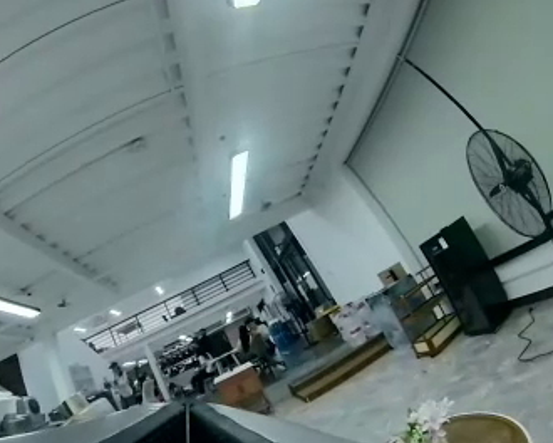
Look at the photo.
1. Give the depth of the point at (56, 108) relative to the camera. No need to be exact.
4 feet
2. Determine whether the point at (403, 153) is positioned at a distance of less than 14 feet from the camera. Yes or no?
Yes
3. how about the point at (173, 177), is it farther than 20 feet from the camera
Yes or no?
No
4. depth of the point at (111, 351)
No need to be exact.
13 feet
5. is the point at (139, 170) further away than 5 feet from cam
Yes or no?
Yes
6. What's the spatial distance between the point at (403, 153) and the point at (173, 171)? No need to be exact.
9 feet
